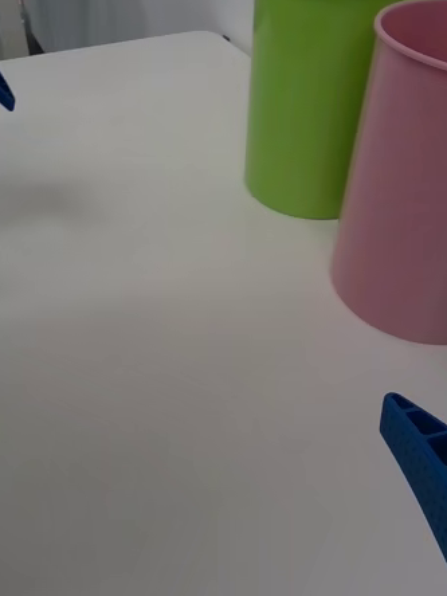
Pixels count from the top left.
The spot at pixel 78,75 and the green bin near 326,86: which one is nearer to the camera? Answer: That would be the green bin near 326,86.
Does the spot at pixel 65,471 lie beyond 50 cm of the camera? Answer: No
